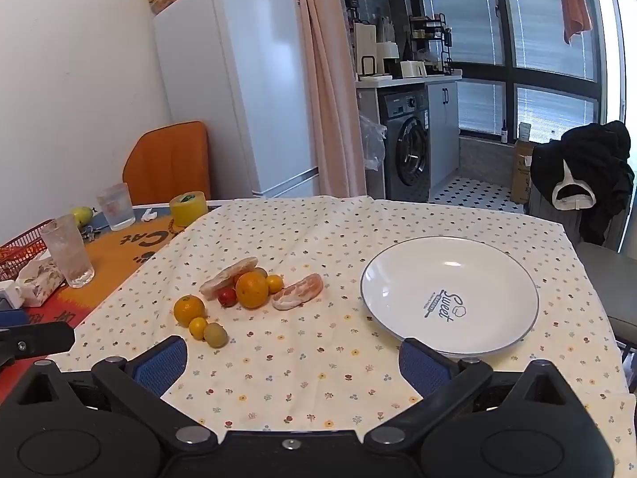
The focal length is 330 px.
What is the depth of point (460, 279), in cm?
38.0
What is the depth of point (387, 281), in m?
0.389
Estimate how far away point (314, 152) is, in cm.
133.5
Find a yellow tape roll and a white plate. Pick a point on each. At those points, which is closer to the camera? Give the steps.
Yellow tape roll: at (189, 206), depth ≈ 66.3 cm
White plate: at (455, 294), depth ≈ 36.4 cm
Depths: 36.4 < 66.3
Answer: white plate
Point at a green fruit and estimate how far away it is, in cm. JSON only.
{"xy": [214, 334], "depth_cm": 35.6}
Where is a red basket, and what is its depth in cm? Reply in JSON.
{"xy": [9, 268], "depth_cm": 54.9}
